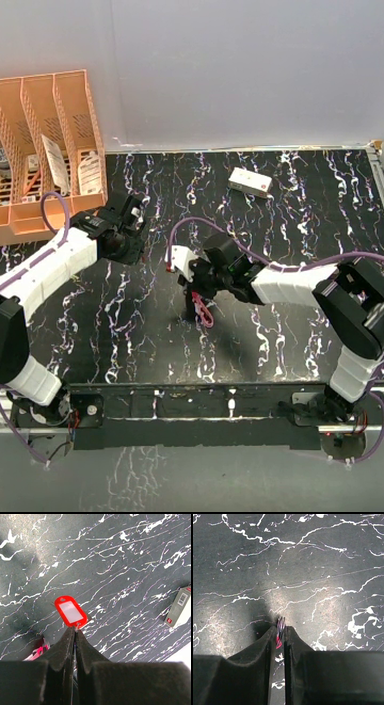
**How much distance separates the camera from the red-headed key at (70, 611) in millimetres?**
161

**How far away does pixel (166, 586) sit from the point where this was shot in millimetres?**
399

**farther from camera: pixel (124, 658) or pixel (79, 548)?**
pixel (124, 658)

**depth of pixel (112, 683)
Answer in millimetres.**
31

